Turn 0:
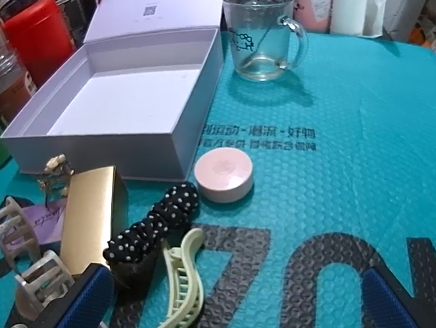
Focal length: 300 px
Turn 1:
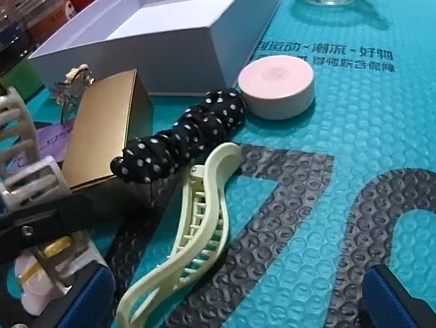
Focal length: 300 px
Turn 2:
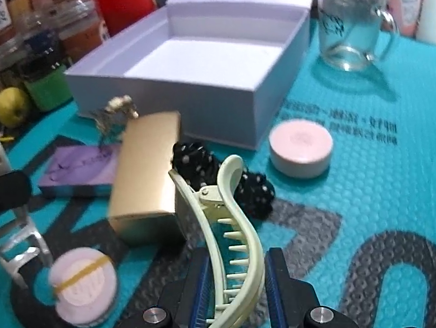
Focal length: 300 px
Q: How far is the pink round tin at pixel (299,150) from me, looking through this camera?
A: Roughly 22 cm.
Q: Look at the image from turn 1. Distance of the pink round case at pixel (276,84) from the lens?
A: Close to 18 cm.
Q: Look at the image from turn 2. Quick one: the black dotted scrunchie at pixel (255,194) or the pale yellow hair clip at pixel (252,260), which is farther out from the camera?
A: The black dotted scrunchie is deeper.
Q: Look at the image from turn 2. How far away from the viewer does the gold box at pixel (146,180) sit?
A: That's 19 cm.
